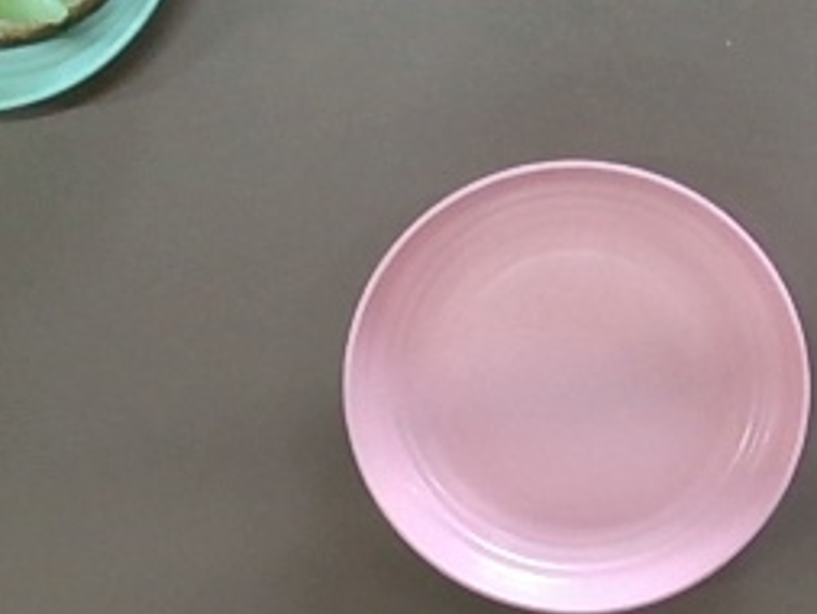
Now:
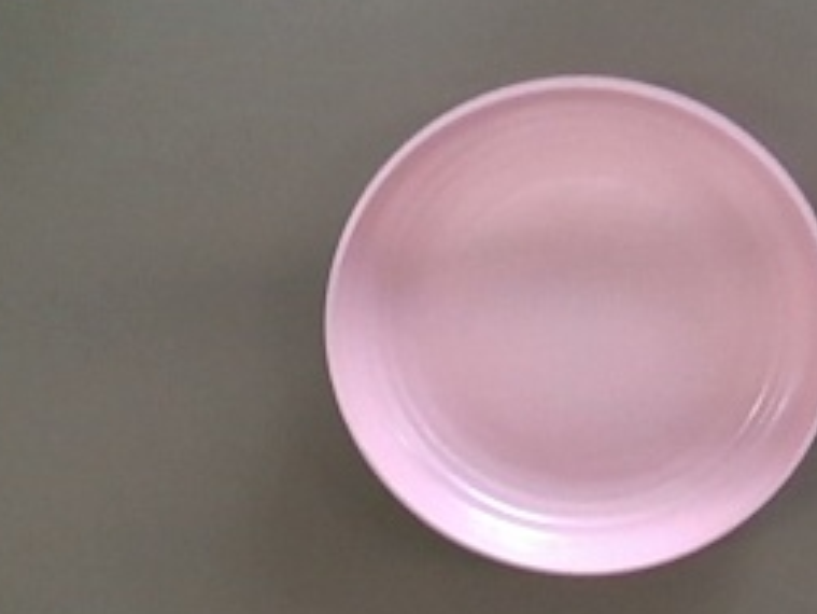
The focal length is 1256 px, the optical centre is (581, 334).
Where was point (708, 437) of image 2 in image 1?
[697, 480]
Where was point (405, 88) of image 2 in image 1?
[405, 182]
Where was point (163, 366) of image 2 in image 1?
[200, 445]
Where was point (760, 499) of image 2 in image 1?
[748, 534]
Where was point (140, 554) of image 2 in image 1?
out of view
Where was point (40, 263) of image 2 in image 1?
[87, 358]
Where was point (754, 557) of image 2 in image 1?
[749, 591]
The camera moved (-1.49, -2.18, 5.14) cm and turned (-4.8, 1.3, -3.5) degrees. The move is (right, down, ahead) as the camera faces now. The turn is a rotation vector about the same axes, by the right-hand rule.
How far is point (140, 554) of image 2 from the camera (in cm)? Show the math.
Same point in image 1: out of view, so can't triangulate
Depth by eye ≈ 53.4 cm
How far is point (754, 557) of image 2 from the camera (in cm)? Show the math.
Same point in image 1: (749, 591)
Lens distortion: small
With the camera's turn undone = (749, 591) rotated by (4.8, -1.3, 3.5) degrees = (705, 491)
Shift in y = 491 - 557 = -66 px
Pixels from centre = 491 - 334 = 157 px
Depth = (focal length · move down - pixels from centre · move ahead) / shift = (1256 · (-2.18) - 157 · 5.14) / (-66) = (-2738.08 - 806.98) / (-66) = -3545.06 / (-66) = 53.7 cm
